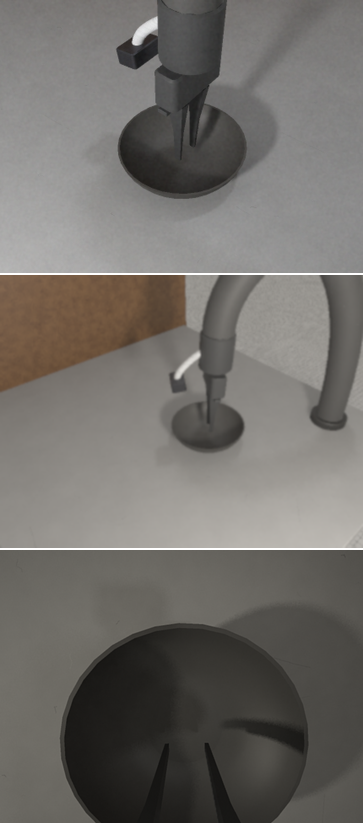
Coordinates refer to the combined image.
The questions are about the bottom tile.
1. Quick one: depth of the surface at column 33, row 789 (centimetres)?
I'd estimate 18.5 centimetres.
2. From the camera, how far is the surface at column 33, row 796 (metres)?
Approximately 0.186 metres.
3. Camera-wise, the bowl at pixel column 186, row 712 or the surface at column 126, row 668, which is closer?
That would be the surface at column 126, row 668.
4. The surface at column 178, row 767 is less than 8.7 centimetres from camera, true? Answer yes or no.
no
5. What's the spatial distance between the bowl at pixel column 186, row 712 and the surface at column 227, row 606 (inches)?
roughly 4.2 inches
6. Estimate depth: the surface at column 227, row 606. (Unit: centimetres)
About 15.2 centimetres from the camera.
